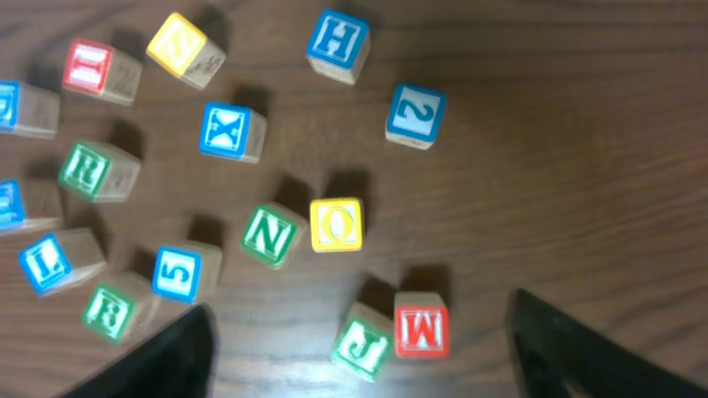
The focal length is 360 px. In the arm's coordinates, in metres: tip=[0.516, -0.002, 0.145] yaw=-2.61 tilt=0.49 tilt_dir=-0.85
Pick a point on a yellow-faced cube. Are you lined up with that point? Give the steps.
Yellow-faced cube: at (335, 213)
Spot straight below the gripper: (372, 259)
Error right in the picture ≈ -0.021 m
Error up in the picture ≈ 0.031 m
Picture right, in the arm's axes = (cos(yaw), sin(yaw)) = (cos(-2.61), sin(-2.61)) = (-0.862, -0.507)
Picture up, in the arm's axes = (-sin(yaw), cos(yaw)) = (0.507, -0.862)
Move = error right × picture right + error up × picture up = -0.021 × (-0.862, -0.507) + 0.031 × (0.507, -0.862) = (0.034, -0.016) m
New position = tip + move = (0.516, -0.002) + (0.034, -0.016) = (0.550, -0.018) m
Length of the move = √(0.034² + (-0.016)²) = 0.038 m
Lined up (within 0.02 m)? 0.038 ≥ 0.02, so no
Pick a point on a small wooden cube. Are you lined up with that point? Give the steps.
Small wooden cube: at (62, 260)
Spot straight below the gripper: (372, 259)
Error right in the picture ≈ -0.204 m
Error up in the picture ≈ -0.002 m
Picture right, in the arm's axes = (cos(yaw), sin(yaw)) = (cos(-2.61), sin(-2.61)) = (-0.862, -0.507)
Picture up, in the arm's axes = (-sin(yaw), cos(yaw)) = (0.507, -0.862)
Move = error right × picture right + error up × picture up = -0.204 × (-0.862, -0.507) + (-0.002) × (0.507, -0.862) = (0.175, 0.105) m
New position = tip + move = (0.516, -0.002) + (0.175, 0.105) = (0.691, 0.103) m
Length of the move = √(0.175² + 0.105²) = 0.204 m
Lined up (within 0.02 m)? 0.204 ≥ 0.02, so no
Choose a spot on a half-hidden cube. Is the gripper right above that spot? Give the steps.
Half-hidden cube: at (416, 112)
Spot straight below the gripper: (372, 259)
Error right in the picture ≈ 0.027 m
Error up in the picture ≈ 0.092 m
Picture right, in the arm's axes = (cos(yaw), sin(yaw)) = (cos(-2.61), sin(-2.61)) = (-0.862, -0.507)
Picture up, in the arm's axes = (-sin(yaw), cos(yaw)) = (0.507, -0.862)
Move = error right × picture right + error up × picture up = 0.027 × (-0.862, -0.507) + 0.092 × (0.507, -0.862) = (0.023, -0.093) m
New position = tip + move = (0.516, -0.002) + (0.023, -0.093) = (0.539, -0.095) m
Length of the move = √(0.023² + (-0.093)²) = 0.096 m
Lined up (within 0.02 m)? 0.096 ≥ 0.02, so no
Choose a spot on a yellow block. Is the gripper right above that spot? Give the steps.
Yellow block: at (178, 42)
Spot straight below the gripper: (372, 259)
Error right in the picture ≈ -0.123 m
Error up in the picture ≈ 0.140 m
Picture right, in the arm's axes = (cos(yaw), sin(yaw)) = (cos(-2.61), sin(-2.61)) = (-0.862, -0.507)
Picture up, in the arm's axes = (-sin(yaw), cos(yaw)) = (0.507, -0.862)
Move = error right × picture right + error up × picture up = -0.123 × (-0.862, -0.507) + 0.140 × (0.507, -0.862) = (0.177, -0.058) m
New position = tip + move = (0.516, -0.002) + (0.177, -0.058) = (0.693, -0.060) m
Length of the move = √(0.177² + (-0.058)²) = 0.186 m
Lined up (within 0.02 m)? 0.186 ≥ 0.02, so no
